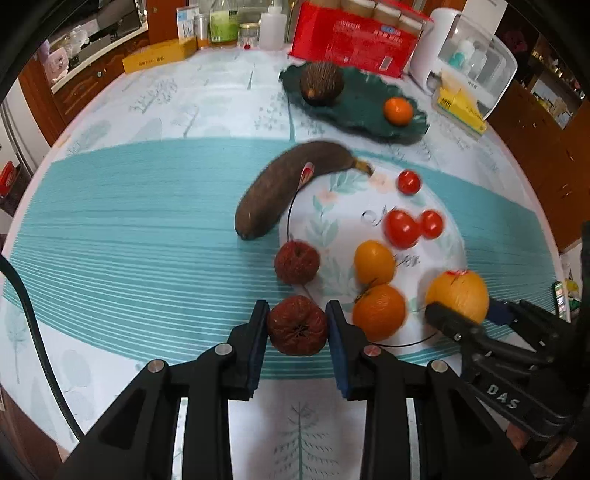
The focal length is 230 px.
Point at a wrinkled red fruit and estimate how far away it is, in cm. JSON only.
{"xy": [297, 325], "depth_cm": 9.9}
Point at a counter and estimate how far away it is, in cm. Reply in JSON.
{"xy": [129, 229], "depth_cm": 16.3}
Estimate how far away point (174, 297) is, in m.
0.15
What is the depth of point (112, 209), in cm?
16.8
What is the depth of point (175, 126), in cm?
22.5
